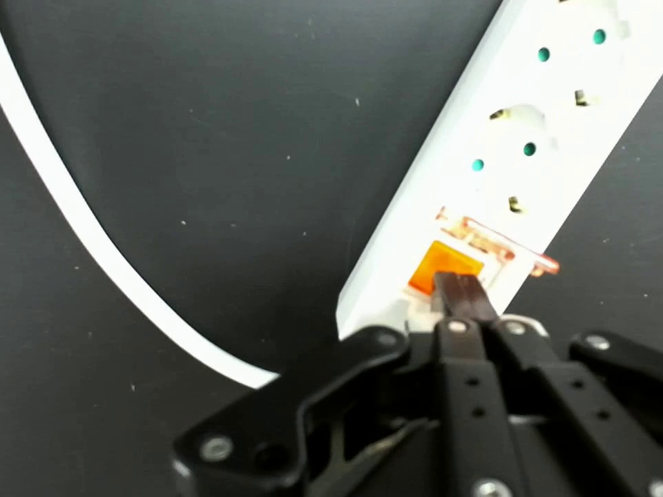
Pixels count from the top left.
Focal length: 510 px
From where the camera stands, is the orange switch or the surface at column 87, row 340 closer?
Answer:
The orange switch
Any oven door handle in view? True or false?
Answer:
False
